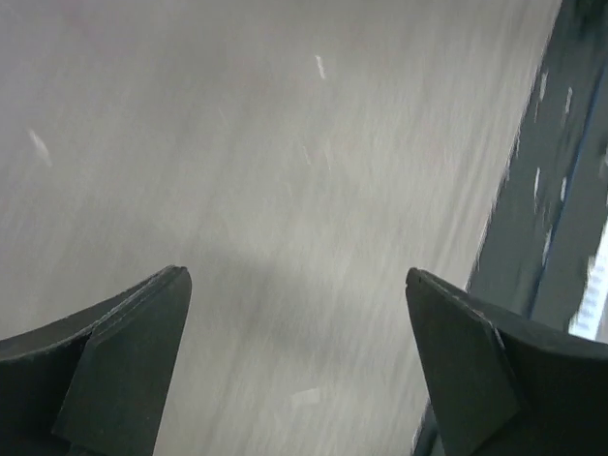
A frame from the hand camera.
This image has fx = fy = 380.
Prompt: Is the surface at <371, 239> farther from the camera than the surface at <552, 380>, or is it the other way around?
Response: The surface at <371, 239>

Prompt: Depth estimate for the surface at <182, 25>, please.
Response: 30.6 centimeters

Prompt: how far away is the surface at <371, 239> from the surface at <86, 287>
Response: 22.4 centimeters

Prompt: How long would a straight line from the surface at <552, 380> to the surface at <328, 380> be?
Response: 25.8 centimeters

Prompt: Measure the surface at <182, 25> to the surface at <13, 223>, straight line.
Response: 20.2 centimeters

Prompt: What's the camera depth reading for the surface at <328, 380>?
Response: 30.2 centimeters

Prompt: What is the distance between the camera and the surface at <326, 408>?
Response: 30.1 centimeters

